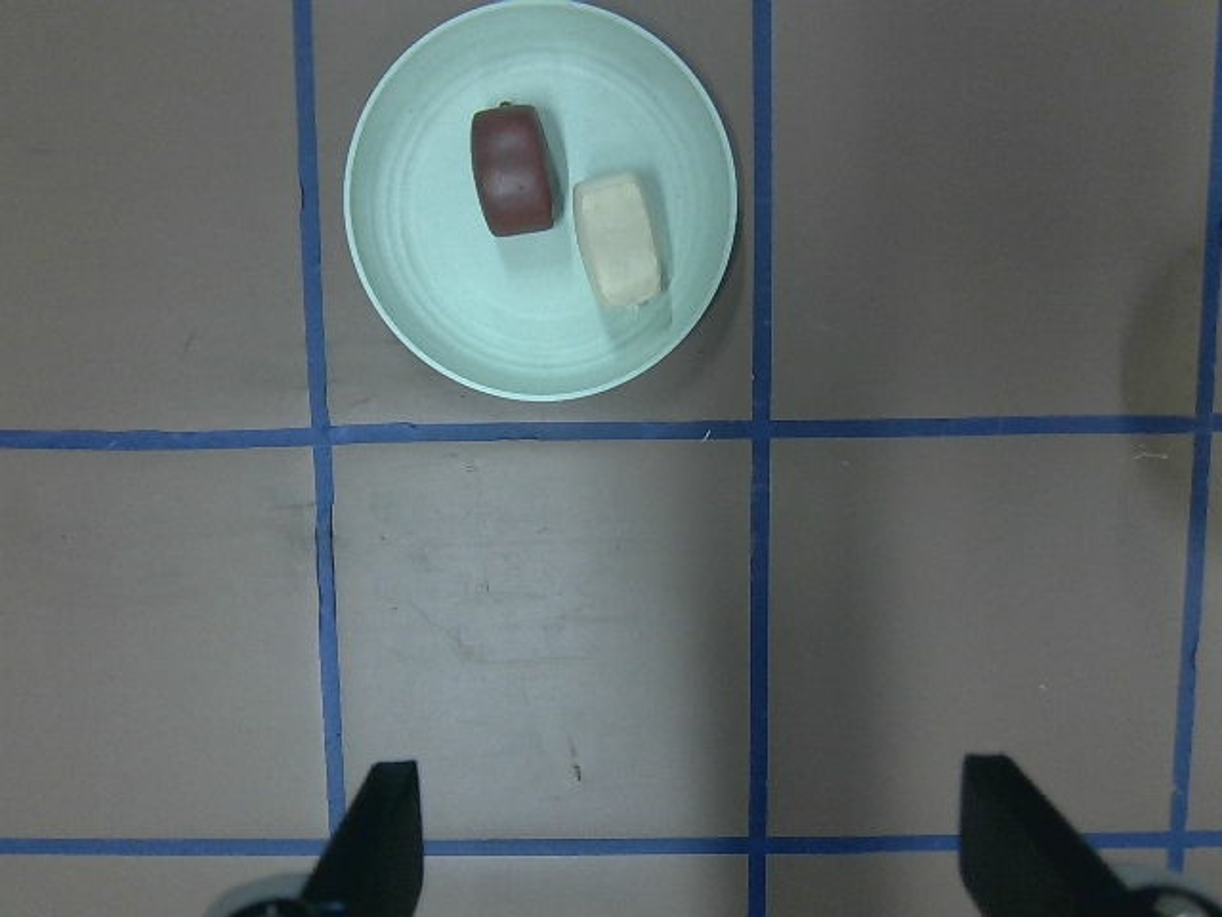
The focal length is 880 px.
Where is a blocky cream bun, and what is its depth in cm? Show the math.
Location: (621, 237)
Endpoints: (603, 176), (631, 307)
Apparent size = √((631 − 603)² + (307 − 176)²) = 134 px
Real size ≈ 6.5 cm
Distance from the camera = focal length × real size / apparent size = 880 × 6.5 / 134 = 42.7 cm
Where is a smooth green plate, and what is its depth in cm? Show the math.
Location: (411, 287)
Endpoints: (344, 201), (737, 201)
Apparent size = 737 − 344 = 393 px
Real size ≈ 20.0 cm
Distance from the camera = focal length × real size / apparent size = 880 × 20.0 / 393 = 44.8 cm
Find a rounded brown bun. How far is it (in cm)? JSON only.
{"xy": [512, 170], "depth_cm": 43.0}
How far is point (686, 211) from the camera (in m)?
0.468
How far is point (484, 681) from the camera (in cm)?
50.1
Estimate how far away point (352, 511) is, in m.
0.492
